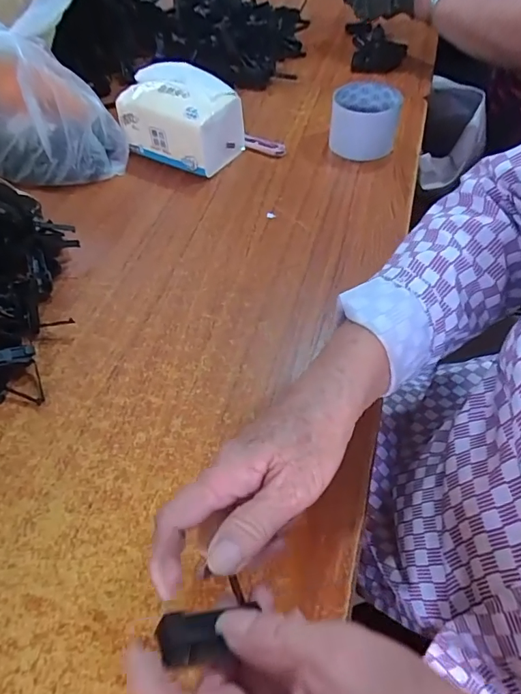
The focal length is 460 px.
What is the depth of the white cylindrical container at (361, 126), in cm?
59.0
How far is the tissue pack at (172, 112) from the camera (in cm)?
58.1
